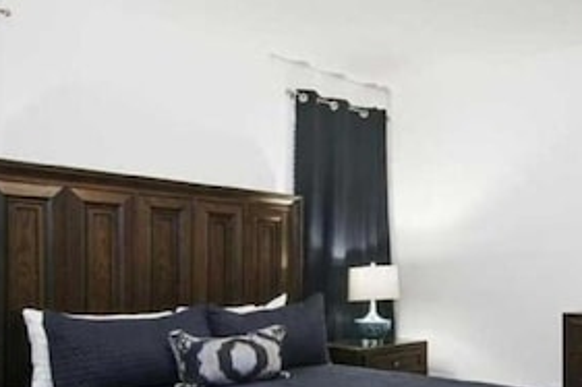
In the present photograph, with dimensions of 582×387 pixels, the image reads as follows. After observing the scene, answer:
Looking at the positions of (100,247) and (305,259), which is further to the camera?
(305,259)

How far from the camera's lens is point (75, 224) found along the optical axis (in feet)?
11.4

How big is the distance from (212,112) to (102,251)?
1.16 m

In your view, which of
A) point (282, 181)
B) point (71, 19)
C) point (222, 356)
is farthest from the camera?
point (282, 181)

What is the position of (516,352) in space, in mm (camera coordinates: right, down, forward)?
(1491, 1051, 4242)

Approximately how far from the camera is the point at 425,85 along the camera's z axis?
5033mm

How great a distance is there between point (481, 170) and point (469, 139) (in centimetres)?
25

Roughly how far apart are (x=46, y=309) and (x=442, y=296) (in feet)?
8.72

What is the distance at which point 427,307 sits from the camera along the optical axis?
4852 millimetres

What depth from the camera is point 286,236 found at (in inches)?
172

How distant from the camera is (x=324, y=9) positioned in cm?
377

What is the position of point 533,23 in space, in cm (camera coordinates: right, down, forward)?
(137, -94, 379)

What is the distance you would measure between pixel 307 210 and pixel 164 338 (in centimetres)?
170

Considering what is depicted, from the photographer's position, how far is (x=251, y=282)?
4130 millimetres

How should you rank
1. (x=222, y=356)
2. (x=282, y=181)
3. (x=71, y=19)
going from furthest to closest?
(x=282, y=181) → (x=71, y=19) → (x=222, y=356)

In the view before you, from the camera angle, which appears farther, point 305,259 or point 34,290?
point 305,259

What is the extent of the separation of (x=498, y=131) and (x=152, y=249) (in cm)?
239

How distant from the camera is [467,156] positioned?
4.70 m

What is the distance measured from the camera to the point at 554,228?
4.13m

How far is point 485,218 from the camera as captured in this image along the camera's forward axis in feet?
14.9

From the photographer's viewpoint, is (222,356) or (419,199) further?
(419,199)

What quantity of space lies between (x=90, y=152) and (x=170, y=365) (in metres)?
1.26

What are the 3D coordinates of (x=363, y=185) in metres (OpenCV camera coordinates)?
(0.54, -0.05, 4.94)
